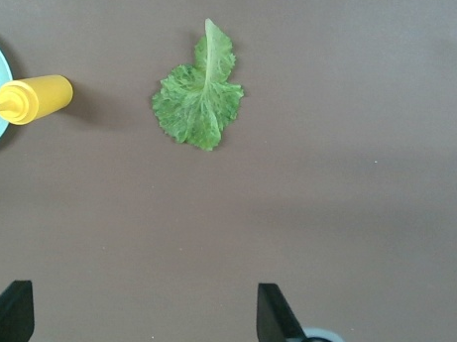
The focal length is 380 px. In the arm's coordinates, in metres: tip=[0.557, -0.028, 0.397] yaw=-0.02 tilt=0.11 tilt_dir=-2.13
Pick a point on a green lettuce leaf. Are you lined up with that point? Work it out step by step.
Green lettuce leaf: at (194, 104)
Spot straight below the gripper: (179, 136)
Error right in the picture ~ 0.022 m
Error up in the picture ~ 0.046 m
Picture right, in the arm's axes = (cos(yaw), sin(yaw)) = (cos(-0.02), sin(-0.02)) = (1.000, -0.020)
Picture up, in the arm's axes = (-sin(yaw), cos(yaw)) = (0.020, 1.000)
Move = error right * picture right + error up * picture up = 0.022 * (1.000, -0.020) + 0.046 * (0.020, 1.000) = (0.023, 0.046) m
Target = tip + move = (0.557, -0.028) + (0.023, 0.046) = (0.580, 0.018) m
Length of the move = sqrt(0.023**2 + 0.046**2) = 0.051 m
Lined up (within 0.02 m)? 0.051 >= 0.02, so no
